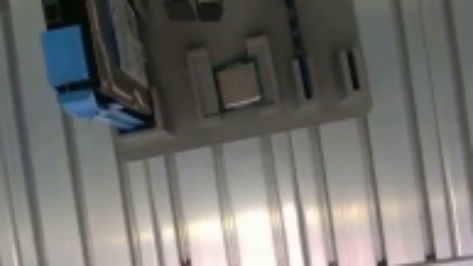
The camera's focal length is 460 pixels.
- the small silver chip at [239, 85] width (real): 1.2 inches
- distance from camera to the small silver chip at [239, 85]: 14.1 inches
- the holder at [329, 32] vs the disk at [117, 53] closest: The disk
